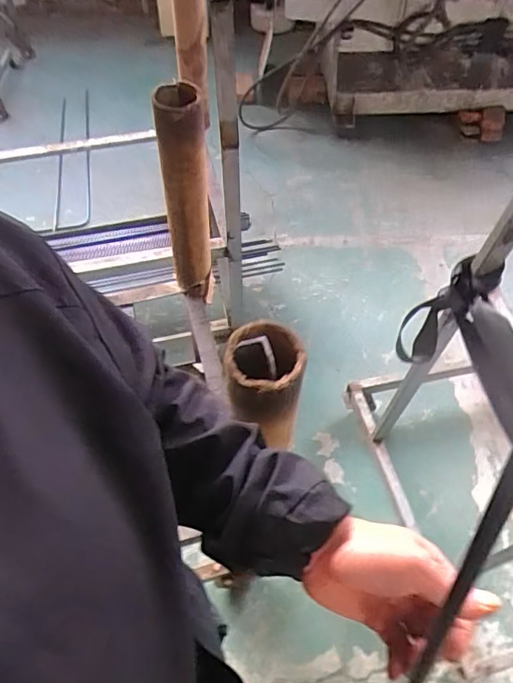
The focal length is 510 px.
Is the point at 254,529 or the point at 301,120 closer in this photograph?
the point at 254,529

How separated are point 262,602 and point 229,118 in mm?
1205

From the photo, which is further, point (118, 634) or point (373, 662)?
point (373, 662)

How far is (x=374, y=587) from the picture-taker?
1.273 feet

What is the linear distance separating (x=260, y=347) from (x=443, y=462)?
4.029 ft

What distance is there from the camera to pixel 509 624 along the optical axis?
1313mm

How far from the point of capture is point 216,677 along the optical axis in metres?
0.376

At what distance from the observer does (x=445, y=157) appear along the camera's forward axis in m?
2.544

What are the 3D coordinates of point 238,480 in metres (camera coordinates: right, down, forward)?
(-0.015, 0.116, 0.424)

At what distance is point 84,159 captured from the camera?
2.538 meters

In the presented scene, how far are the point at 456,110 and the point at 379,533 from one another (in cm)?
269.5

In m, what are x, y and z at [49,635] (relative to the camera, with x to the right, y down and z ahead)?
(-0.088, 0.126, 0.218)

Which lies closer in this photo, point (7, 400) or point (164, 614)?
point (7, 400)

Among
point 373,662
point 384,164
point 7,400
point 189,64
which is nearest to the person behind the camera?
point 7,400

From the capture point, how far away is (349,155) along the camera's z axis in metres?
2.550

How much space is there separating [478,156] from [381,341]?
1310 millimetres

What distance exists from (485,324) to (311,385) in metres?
1.031

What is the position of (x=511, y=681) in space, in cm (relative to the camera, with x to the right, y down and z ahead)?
(62.6, 83.5, 124.7)

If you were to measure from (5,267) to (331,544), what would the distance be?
0.300 meters

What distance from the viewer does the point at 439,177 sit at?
2.491 metres

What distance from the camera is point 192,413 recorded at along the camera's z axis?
1.472 ft

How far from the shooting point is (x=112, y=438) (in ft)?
0.952

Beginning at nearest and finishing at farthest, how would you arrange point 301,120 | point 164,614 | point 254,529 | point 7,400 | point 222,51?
point 7,400 → point 164,614 → point 254,529 → point 222,51 → point 301,120
